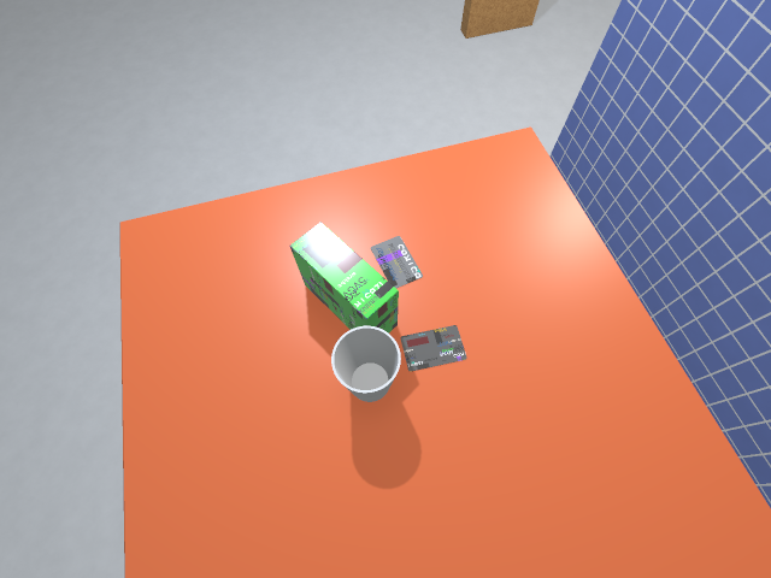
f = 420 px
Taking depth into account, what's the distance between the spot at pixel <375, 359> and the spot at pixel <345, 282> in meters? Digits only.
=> 0.125
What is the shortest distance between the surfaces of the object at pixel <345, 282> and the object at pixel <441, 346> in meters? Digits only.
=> 0.016
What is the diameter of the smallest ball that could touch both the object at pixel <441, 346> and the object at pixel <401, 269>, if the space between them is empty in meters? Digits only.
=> 0.077
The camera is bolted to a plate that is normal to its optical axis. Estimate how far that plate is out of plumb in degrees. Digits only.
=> 63
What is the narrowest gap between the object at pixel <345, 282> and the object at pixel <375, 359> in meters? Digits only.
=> 0.005
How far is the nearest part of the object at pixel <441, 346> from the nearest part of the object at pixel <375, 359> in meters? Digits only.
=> 0.027
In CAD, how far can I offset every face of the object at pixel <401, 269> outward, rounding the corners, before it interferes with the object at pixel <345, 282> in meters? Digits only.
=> 0.038
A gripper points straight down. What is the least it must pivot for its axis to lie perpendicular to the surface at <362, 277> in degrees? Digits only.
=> 0
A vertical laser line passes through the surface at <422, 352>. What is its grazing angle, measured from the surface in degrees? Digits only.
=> 90
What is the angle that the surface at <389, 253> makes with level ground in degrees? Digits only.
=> 0
